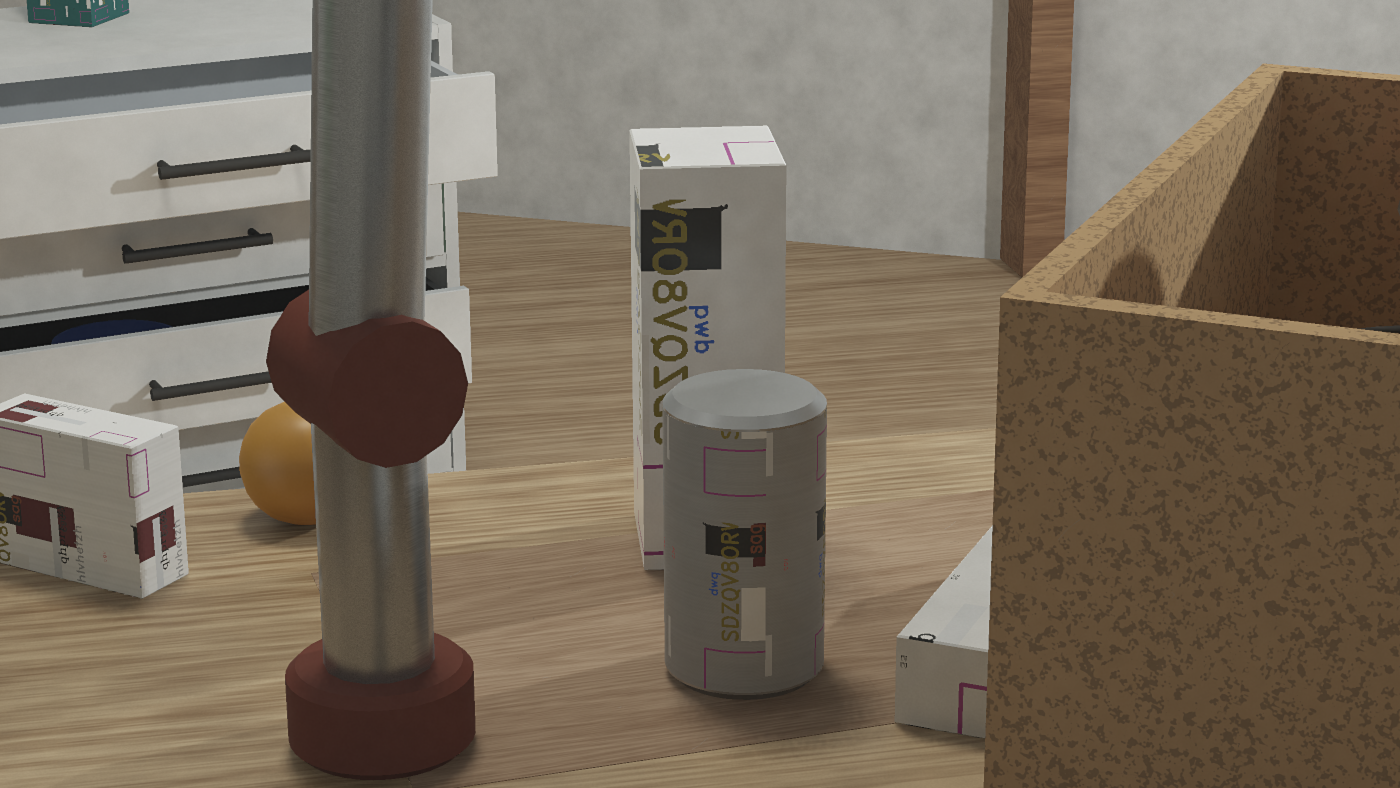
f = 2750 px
distance camera the point at (1349, 248)
Roughly is fine.
1.2 m
Which object lies further away from the lens, the point at (624, 268) or the box at pixel (91, 496)?
The point at (624, 268)
Need depth of the can at pixel (744, 532) from the camera. Roughly is fine.
1.1 m
Distance from camera: which is greater, the point at (1316, 398) or the point at (1, 229)?
The point at (1, 229)
How far is it from the can at pixel (744, 532) over to the point at (24, 736)? Roughly is fine.
0.3 m
Report the depth value at the point at (24, 736). Roughly is fine.
1.1 m
